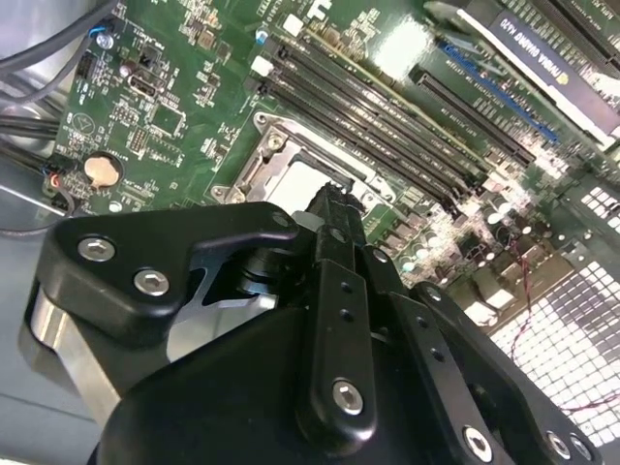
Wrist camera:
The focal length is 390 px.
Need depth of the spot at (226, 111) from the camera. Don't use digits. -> Twenty-two centimetres
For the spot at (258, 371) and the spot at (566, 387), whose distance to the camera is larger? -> The spot at (566, 387)
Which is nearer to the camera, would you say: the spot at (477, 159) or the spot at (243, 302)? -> The spot at (243, 302)
